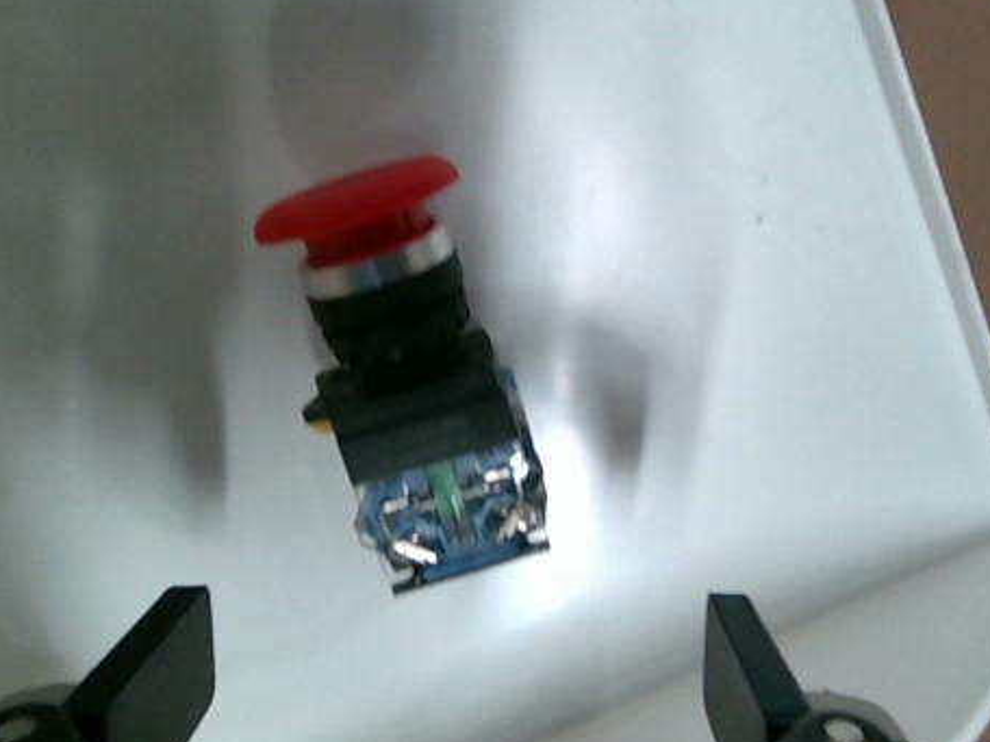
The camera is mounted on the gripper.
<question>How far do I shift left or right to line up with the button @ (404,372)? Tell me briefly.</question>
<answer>10mm left, roughly.</answer>
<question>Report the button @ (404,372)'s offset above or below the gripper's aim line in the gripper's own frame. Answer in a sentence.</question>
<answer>Moving 50mm up aligns it.</answer>
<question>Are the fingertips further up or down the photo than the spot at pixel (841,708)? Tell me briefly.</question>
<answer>The fingertips are further up in the photo.</answer>
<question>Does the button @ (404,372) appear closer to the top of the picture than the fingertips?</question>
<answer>Yes.</answer>
